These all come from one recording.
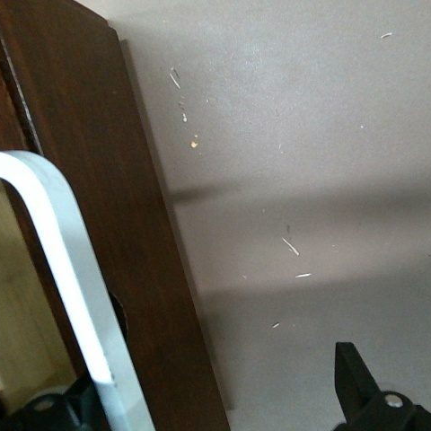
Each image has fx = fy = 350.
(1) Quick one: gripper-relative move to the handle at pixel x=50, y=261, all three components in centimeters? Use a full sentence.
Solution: The move that takes the tool tip to the handle at pixel x=50, y=261, in its own frame, is 5.3 cm to the left, 5.4 cm up and 5.3 cm back.
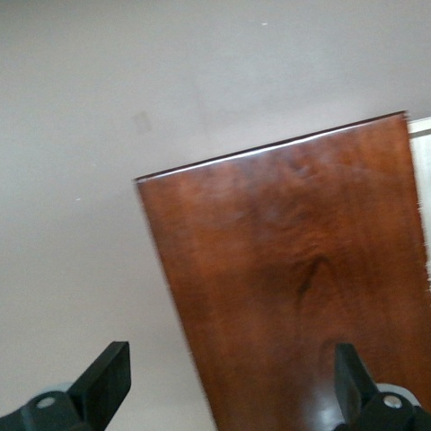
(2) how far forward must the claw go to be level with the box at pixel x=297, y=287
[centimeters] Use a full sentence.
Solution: In the gripper's forward direction, the gap from the tips to the box at pixel x=297, y=287 measures 17.6 cm.
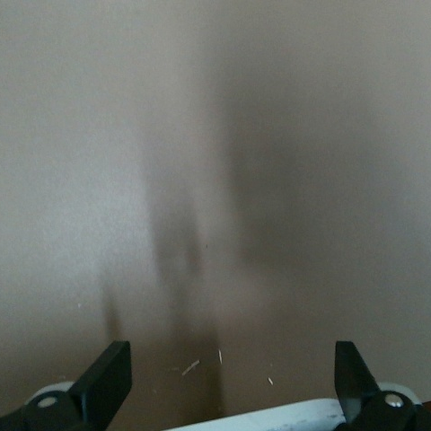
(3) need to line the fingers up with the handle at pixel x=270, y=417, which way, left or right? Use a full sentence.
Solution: In the photo, the handle at pixel x=270, y=417 is found to the right of the gripper.
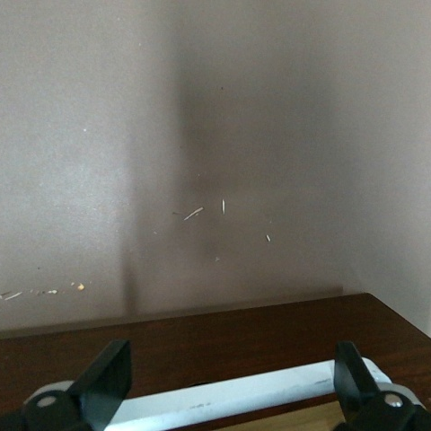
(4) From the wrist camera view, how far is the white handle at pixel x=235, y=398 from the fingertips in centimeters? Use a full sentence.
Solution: From the fingertips, the distance to the white handle at pixel x=235, y=398 comes to 2.1 cm.
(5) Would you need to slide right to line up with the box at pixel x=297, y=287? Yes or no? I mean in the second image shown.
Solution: Yes
